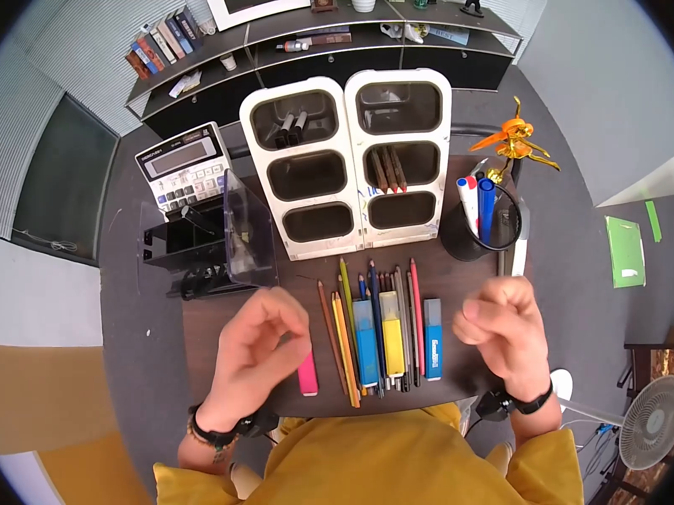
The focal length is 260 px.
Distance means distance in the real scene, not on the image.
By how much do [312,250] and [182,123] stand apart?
1339mm

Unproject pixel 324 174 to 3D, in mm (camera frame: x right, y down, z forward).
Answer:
(-16, -96, 313)

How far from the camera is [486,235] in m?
0.31

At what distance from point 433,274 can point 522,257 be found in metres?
0.14

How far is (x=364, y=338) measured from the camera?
32.5cm

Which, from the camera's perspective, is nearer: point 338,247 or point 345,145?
point 345,145

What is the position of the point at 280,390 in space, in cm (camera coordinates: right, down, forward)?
(-8.4, 20.5, 34.1)

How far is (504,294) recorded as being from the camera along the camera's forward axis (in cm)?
18.1

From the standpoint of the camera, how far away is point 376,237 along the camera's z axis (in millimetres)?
344

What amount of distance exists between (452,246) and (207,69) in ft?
4.92

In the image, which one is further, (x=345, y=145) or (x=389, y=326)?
(x=389, y=326)

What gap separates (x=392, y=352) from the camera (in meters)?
0.32

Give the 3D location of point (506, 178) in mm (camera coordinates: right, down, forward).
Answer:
(276, -121, 346)

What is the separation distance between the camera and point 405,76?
0.19 m

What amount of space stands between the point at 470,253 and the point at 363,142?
0.24m

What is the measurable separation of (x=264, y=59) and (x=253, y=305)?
4.391ft

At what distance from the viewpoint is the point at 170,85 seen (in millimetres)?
1017

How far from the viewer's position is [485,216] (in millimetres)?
283

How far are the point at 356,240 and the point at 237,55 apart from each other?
1348 mm

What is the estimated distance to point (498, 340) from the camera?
0.610 ft
